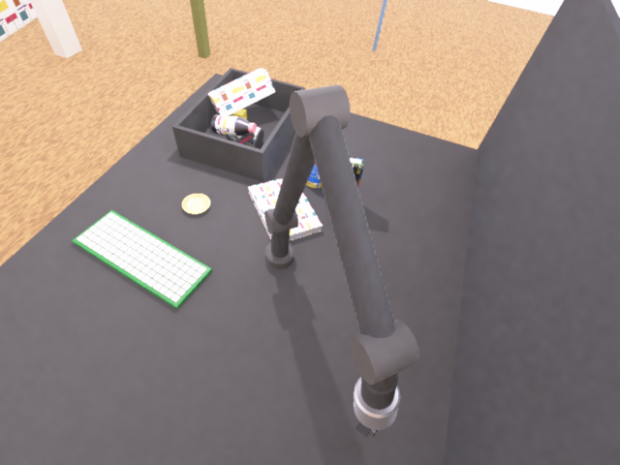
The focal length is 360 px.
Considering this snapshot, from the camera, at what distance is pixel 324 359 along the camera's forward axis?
0.818 metres

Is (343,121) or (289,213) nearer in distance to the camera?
(343,121)

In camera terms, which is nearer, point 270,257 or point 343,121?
point 343,121

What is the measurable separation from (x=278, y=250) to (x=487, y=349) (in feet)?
1.680

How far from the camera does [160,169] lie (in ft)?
3.759

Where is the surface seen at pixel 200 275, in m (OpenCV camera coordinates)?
(-0.279, 0.109, 0.904)

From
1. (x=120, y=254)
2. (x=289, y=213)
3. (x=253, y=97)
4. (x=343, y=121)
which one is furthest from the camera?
(x=253, y=97)

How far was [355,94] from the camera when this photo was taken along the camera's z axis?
8.961 feet

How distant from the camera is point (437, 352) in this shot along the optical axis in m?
0.854

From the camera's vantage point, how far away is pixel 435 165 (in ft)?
4.208

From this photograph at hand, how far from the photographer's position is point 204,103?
1212 millimetres

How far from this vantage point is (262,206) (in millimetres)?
1051

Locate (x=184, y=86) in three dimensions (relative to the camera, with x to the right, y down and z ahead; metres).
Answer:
(-0.912, -1.060, 2.588)

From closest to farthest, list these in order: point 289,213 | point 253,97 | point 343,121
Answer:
point 343,121 → point 289,213 → point 253,97

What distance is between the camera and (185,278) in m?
0.895

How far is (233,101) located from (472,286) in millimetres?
934

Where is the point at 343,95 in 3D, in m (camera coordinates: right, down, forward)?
(0.045, -0.183, 0.475)

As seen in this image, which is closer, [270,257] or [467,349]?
[467,349]

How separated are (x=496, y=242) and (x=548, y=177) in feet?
0.661

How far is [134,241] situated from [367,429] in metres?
0.741

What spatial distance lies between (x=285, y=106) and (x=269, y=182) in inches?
16.44

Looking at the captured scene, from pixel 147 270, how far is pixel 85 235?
0.211 m

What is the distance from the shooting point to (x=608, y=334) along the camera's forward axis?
0.405m
